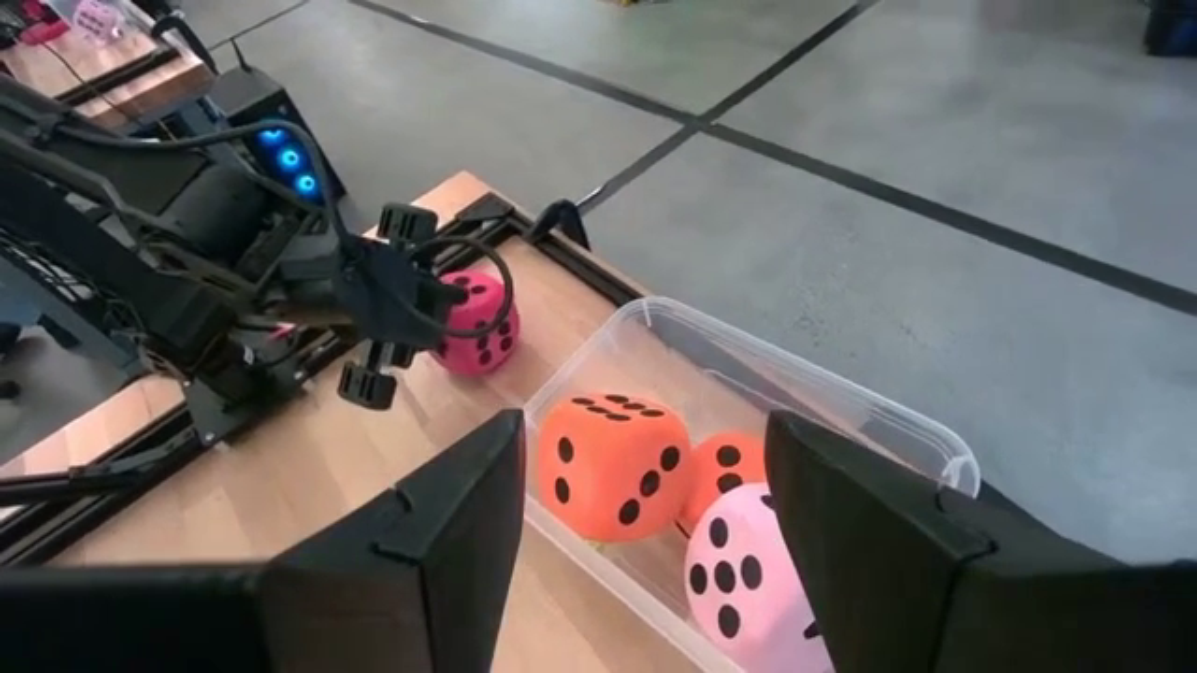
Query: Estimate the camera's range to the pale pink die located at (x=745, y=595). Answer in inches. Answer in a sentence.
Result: It's 12.5 inches away.
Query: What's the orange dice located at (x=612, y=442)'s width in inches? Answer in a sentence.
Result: I'd put it at 4.1 inches.
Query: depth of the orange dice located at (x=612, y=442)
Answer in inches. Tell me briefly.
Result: 14.7 inches.
